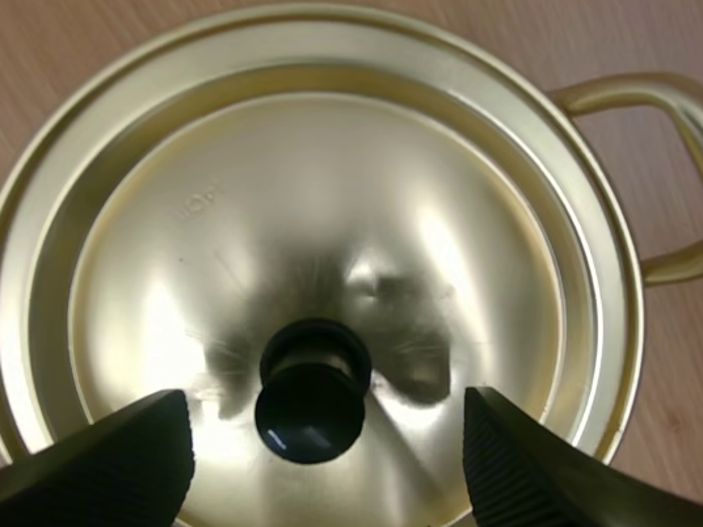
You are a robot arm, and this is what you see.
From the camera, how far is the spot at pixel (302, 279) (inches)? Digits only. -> 5.1
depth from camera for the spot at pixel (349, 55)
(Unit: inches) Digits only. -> 4.5
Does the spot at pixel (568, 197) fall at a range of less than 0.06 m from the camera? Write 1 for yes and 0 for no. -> 0
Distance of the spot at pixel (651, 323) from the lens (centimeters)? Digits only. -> 20.4
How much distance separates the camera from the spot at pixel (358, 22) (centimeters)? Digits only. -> 11.3
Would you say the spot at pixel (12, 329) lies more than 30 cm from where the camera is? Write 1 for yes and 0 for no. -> 0
